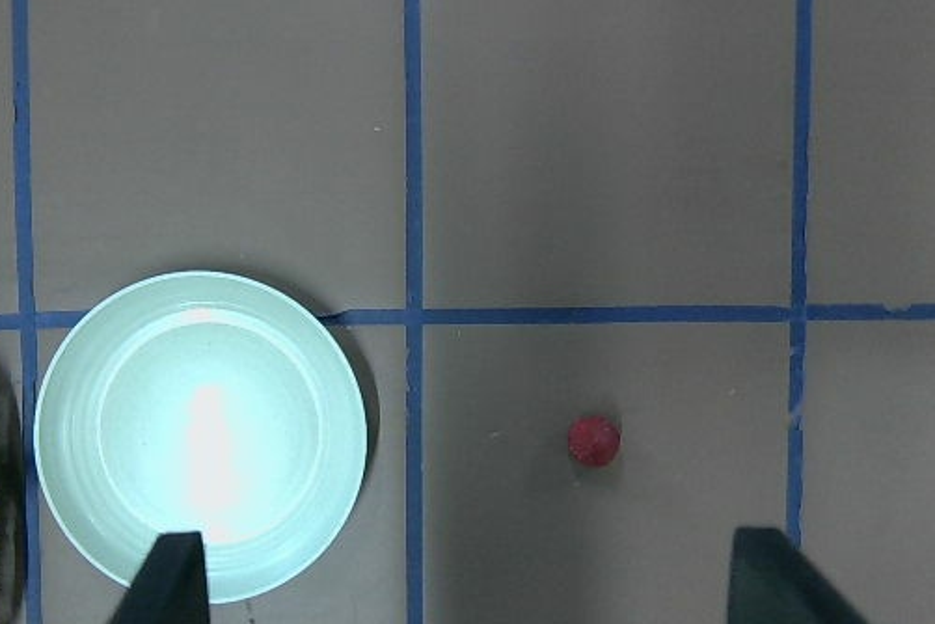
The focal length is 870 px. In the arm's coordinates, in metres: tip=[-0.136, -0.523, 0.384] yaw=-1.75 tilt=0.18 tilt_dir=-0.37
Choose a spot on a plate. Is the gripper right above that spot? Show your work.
Plate: pixel (200, 406)
Where the gripper would land: (417, 386)
Offset right in the picture ≈ -0.132 m
Offset up in the picture ≈ -0.010 m
Picture right, in the arm's axes = (cos(yaw), sin(yaw)) = (cos(-1.75), sin(-1.75)) = (-0.178, -0.984)
Picture up, in the arm's axes = (-sin(yaw), cos(yaw)) = (0.984, -0.178)
Move = offset right × picture right + offset up × picture up = -0.132 × (-0.178, -0.984) + (-0.010) × (0.984, -0.178) = (0.014, 0.132) m
Goal = tip + move = (-0.136, -0.523) + (0.014, 0.132) = (-0.122, -0.391) m
Length of the move = √(0.014² + 0.132²) = 0.133 m
Lined up (within 0.02 m)? 0.133 ≥ 0.02, so no
